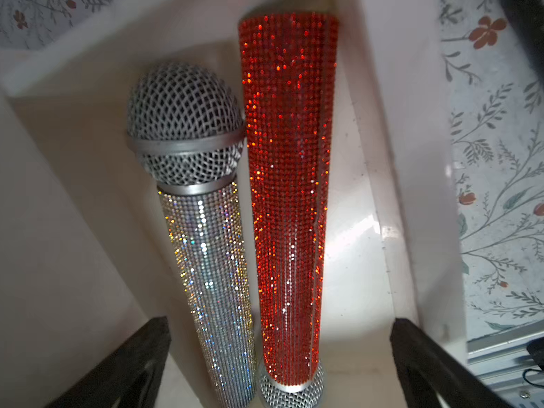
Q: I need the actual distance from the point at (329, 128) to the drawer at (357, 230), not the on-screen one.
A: Around 8.2 centimeters.
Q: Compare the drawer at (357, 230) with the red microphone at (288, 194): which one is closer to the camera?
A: The red microphone.
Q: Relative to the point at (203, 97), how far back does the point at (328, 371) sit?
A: Around 10.5 centimeters.
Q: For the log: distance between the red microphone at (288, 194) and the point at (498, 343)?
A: Around 32.8 centimeters.
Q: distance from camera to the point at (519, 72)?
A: Around 15.5 centimeters.
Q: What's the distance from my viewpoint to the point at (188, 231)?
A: Around 11.3 centimeters.
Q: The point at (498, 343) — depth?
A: Around 25.5 centimeters.
